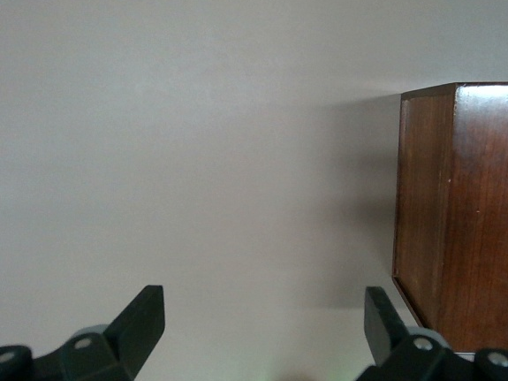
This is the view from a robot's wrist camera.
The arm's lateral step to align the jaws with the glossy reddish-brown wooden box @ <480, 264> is 24.9 cm right.
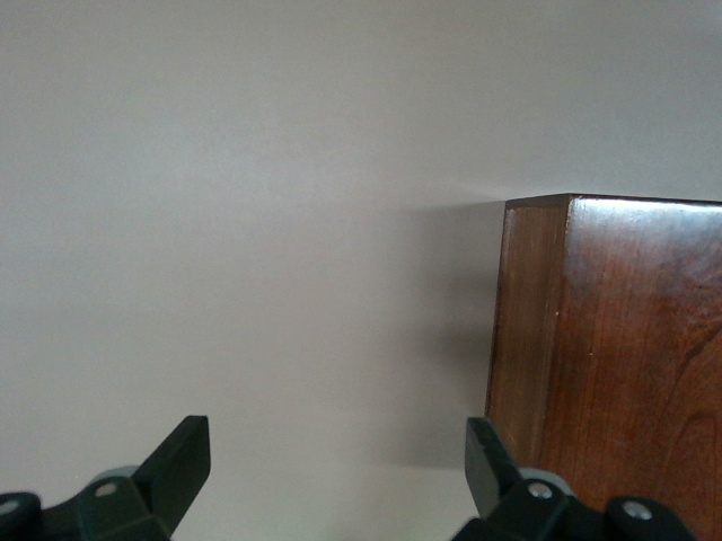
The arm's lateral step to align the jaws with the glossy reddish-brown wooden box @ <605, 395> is 24.3 cm right.
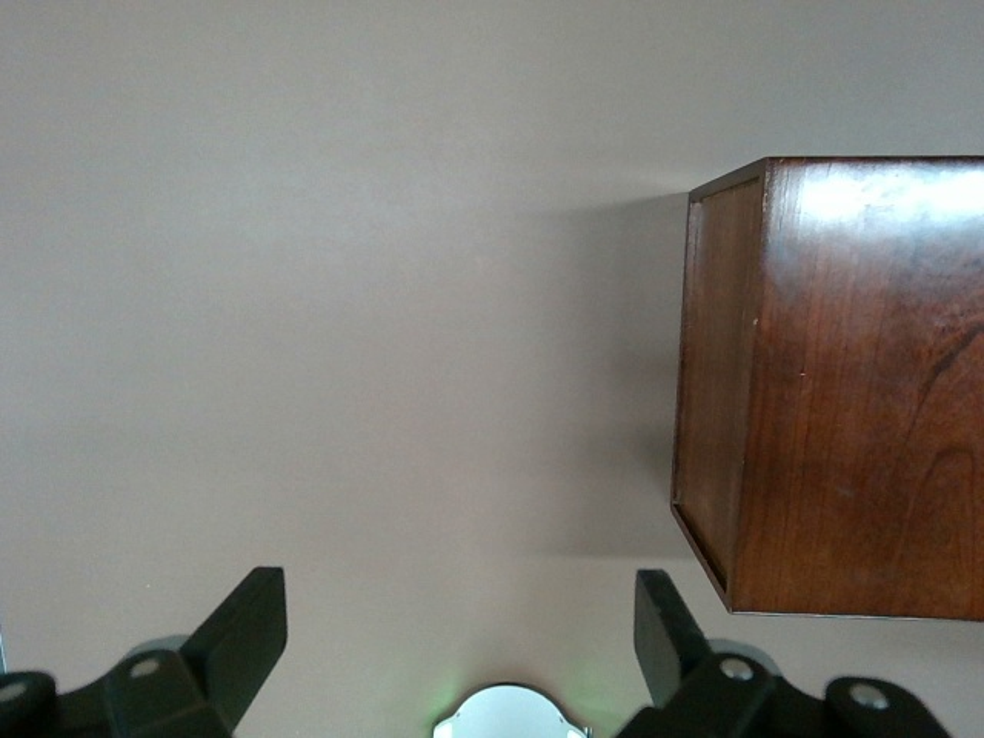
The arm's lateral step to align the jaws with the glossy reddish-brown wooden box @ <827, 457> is 25.3 cm right.
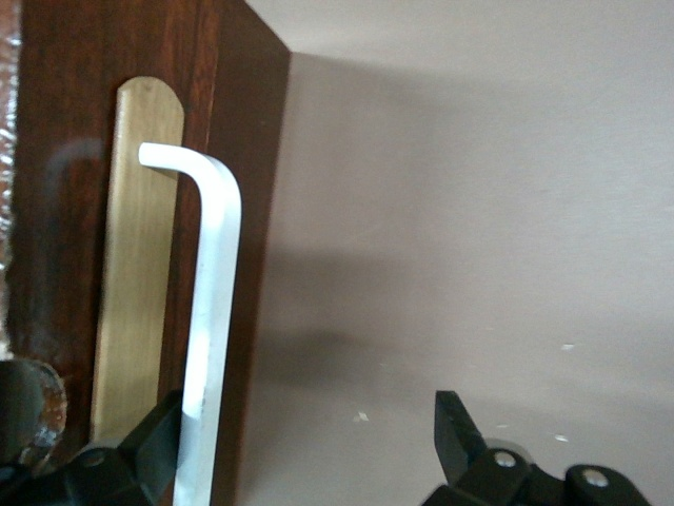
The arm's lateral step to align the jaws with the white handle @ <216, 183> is 2.8 cm left.
